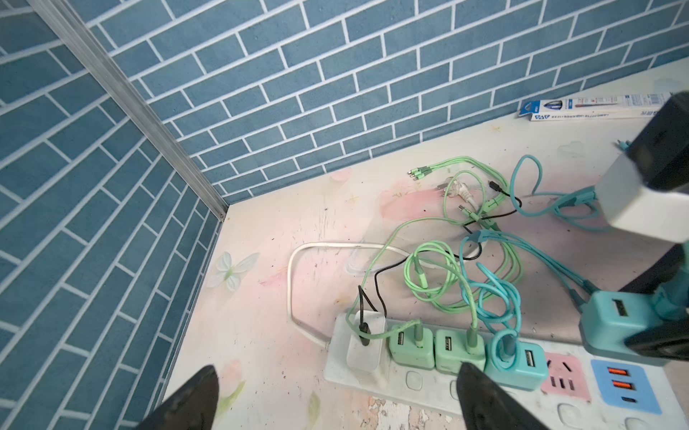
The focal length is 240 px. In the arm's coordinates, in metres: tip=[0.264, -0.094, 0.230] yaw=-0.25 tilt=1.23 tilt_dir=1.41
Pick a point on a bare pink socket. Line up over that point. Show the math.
Bare pink socket: pixel (564, 375)
Going straight down, the gripper lands: below the picture
Gap right in the picture ≈ 0.170 m
Gap up in the picture ≈ 0.033 m
Picture right, in the arm's axes = (cos(yaw), sin(yaw)) = (cos(-0.25), sin(-0.25)) = (0.969, -0.247)
Picture up, in the arm's axes = (-sin(yaw), cos(yaw)) = (0.247, 0.969)
Move = gap right × picture right + gap up × picture up = 0.170 × (0.969, -0.247) + 0.033 × (0.247, 0.969) = (0.173, -0.010) m
New position = tip + move = (0.264, -0.094) + (0.173, -0.010) = (0.437, -0.104) m
Distance to move = √(0.173² + (-0.010)²) = 0.173 m
Lined up before moving (within 0.02 m)? 0.173 ≥ 0.02, so no
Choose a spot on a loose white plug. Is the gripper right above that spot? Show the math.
Loose white plug: pixel (460, 190)
Going straight down, the gripper lands: below the picture
Gap right in the picture ≈ 0.176 m
Gap up in the picture ≈ 0.304 m
Picture right, in the arm's axes = (cos(yaw), sin(yaw)) = (cos(-0.25), sin(-0.25)) = (0.969, -0.247)
Picture up, in the arm's axes = (-sin(yaw), cos(yaw)) = (0.247, 0.969)
Move = gap right × picture right + gap up × picture up = 0.176 × (0.969, -0.247) + 0.304 × (0.247, 0.969) = (0.246, 0.251) m
New position = tip + move = (0.264, -0.094) + (0.246, 0.251) = (0.510, 0.157) m
Distance to move = √(0.246² + 0.251²) = 0.351 m
Lined up (within 0.02 m)? 0.351 ≥ 0.02, so no
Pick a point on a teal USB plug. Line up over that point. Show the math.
Teal USB plug: pixel (614, 323)
Going straight down, the gripper lands: below the picture
Gap right in the picture ≈ 0.164 m
Gap up in the picture ≈ 0.037 m
Picture right, in the arm's axes = (cos(yaw), sin(yaw)) = (cos(-0.25), sin(-0.25)) = (0.969, -0.247)
Picture up, in the arm's axes = (-sin(yaw), cos(yaw)) = (0.247, 0.969)
Move = gap right × picture right + gap up × picture up = 0.164 × (0.969, -0.247) + 0.037 × (0.247, 0.969) = (0.168, -0.005) m
New position = tip + move = (0.264, -0.094) + (0.168, -0.005) = (0.432, -0.099) m
Distance to move = √(0.168² + (-0.005)²) = 0.168 m
Lined up before moving (within 0.02 m)? 0.168 ≥ 0.02, so no
